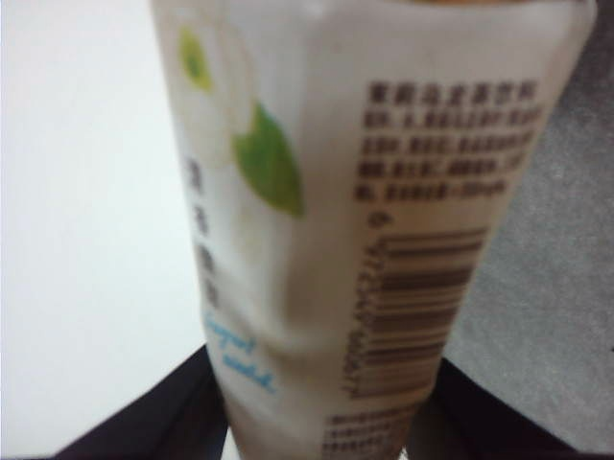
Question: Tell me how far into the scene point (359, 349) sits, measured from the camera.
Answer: 7.1 centimeters

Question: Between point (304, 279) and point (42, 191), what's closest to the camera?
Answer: Point (304, 279)

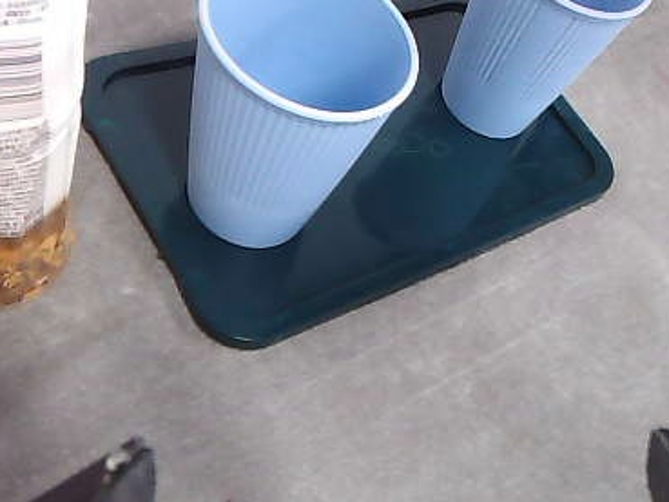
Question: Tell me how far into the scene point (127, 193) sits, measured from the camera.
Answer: 37.6 centimeters

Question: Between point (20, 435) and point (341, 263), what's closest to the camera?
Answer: Point (20, 435)

